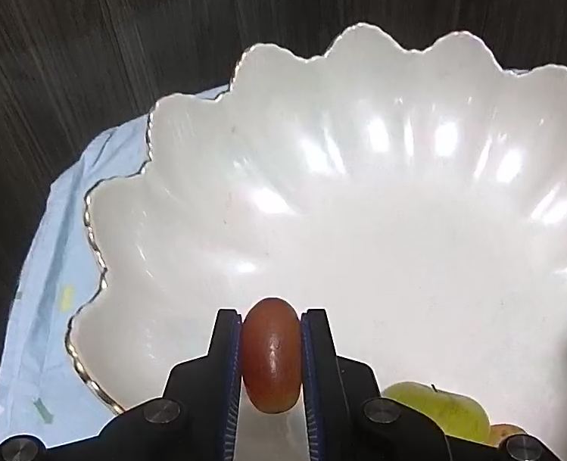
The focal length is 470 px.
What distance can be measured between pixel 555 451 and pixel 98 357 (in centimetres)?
18.4

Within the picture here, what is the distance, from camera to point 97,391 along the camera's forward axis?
0.129 m

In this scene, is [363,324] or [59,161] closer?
[363,324]

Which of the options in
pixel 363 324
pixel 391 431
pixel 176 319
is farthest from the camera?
pixel 363 324

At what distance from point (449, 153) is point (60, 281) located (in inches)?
8.90

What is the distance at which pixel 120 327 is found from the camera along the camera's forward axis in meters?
0.157

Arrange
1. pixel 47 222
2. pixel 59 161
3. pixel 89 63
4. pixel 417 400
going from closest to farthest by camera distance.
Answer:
pixel 417 400 → pixel 47 222 → pixel 89 63 → pixel 59 161

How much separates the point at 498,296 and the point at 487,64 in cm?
13.1

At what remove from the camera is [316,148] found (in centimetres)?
25.1

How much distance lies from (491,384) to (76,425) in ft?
0.605

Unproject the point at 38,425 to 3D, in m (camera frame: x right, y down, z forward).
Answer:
(-0.109, 0.090, 0.177)

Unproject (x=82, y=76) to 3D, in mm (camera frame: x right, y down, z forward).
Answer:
(-151, -114, 312)

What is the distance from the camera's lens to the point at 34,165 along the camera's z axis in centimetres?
33.2

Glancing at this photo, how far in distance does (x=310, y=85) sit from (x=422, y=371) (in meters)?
0.157

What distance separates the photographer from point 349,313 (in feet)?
0.701

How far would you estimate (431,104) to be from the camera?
0.251m

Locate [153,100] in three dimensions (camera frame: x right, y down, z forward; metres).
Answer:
(-0.108, -0.108, 0.366)

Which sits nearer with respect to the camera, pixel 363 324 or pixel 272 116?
pixel 363 324

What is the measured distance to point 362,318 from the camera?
0.212 meters

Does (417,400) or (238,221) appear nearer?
(417,400)

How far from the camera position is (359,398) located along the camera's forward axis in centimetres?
8.2

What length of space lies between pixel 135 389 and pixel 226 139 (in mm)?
132

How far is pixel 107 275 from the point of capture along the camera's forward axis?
0.164m
